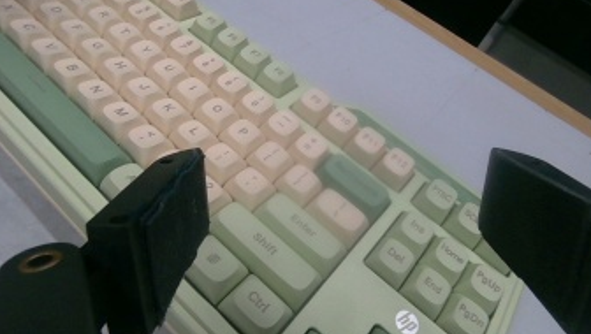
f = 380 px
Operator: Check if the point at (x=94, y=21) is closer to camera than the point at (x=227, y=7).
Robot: Yes
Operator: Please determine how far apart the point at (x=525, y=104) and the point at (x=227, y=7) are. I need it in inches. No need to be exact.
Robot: roughly 12 inches
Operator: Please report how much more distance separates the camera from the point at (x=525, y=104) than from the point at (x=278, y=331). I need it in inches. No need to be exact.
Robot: I'd say 9 inches.
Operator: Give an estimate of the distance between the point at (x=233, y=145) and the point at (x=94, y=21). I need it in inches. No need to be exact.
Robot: Around 4 inches, point to point.
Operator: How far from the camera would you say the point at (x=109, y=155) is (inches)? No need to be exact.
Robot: 6 inches from the camera.
